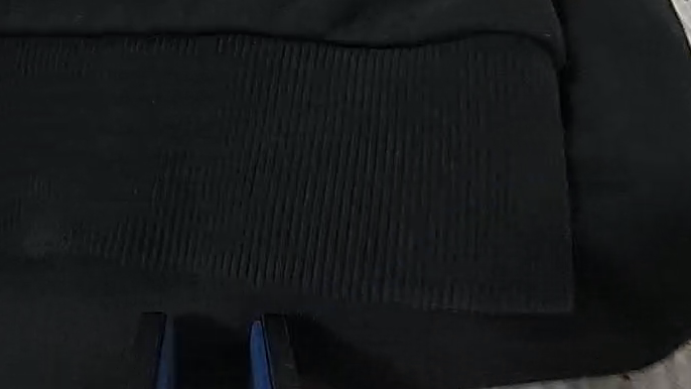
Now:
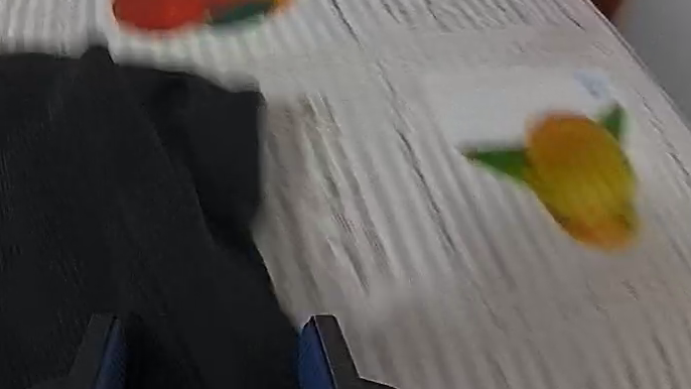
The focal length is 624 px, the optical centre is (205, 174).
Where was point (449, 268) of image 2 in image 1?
out of view
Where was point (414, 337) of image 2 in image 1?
out of view
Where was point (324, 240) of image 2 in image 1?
out of view
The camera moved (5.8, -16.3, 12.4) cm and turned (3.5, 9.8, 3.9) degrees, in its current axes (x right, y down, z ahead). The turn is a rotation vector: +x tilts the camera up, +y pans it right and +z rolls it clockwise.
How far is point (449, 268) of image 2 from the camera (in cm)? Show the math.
In image 1: out of view, so can't triangulate
Estimated depth ~ 18.1 cm
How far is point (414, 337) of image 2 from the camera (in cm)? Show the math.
In image 1: out of view, so can't triangulate
Estimated depth ~ 16.6 cm
